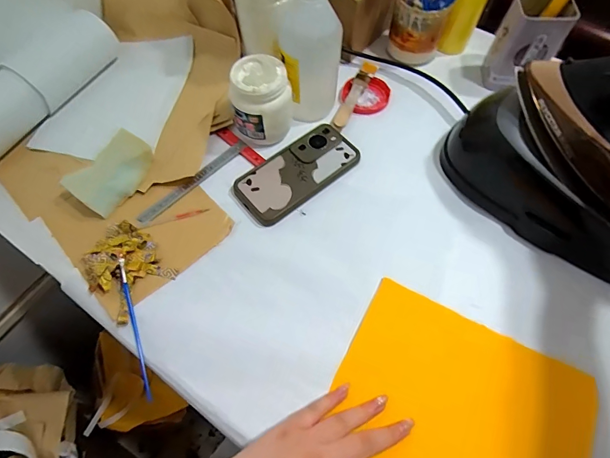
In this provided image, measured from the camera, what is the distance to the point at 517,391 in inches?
14.25

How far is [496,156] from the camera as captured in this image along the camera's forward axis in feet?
1.481

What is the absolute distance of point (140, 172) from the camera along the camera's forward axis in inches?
18.45

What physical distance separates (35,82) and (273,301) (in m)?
0.439

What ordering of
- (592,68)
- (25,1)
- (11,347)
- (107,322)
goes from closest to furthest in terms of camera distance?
(592,68) → (107,322) → (25,1) → (11,347)

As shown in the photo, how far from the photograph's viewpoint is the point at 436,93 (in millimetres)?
540

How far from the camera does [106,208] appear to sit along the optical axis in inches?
17.82

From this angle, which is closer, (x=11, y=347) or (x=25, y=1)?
(x=25, y=1)

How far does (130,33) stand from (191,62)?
145 millimetres

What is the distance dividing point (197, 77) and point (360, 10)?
0.829 ft

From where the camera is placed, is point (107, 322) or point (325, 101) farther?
point (325, 101)

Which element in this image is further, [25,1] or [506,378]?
[25,1]

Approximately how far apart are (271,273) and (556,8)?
511 millimetres

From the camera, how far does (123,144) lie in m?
0.452

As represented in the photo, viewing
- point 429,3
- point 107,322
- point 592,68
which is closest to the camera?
point 592,68

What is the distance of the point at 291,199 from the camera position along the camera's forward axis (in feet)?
1.525

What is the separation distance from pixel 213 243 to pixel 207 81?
0.257 meters

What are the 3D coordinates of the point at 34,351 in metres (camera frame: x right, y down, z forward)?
(-0.590, 0.268, 0.810)

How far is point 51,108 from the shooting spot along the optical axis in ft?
1.714

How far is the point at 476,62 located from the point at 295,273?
45.5 centimetres

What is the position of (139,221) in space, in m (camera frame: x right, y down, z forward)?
(-0.202, -0.009, 0.453)

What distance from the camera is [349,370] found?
376 millimetres

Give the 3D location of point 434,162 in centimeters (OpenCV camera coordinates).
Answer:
(17.0, -8.8, 49.0)
